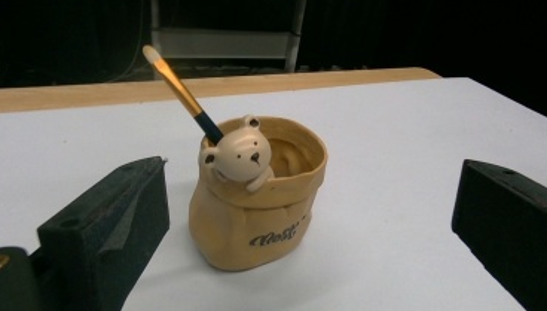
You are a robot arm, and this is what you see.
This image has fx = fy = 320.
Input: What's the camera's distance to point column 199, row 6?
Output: Approximately 1.591 metres.
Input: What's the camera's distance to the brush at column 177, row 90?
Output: Approximately 0.176 metres.
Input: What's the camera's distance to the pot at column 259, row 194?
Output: Approximately 0.172 metres.
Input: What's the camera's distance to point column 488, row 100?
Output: Approximately 0.540 metres.
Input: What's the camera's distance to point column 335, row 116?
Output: Approximately 0.406 metres.
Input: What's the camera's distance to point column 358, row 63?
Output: Approximately 2.456 metres.
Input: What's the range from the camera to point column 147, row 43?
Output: Approximately 1.587 metres.
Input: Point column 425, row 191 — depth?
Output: Approximately 0.309 metres.
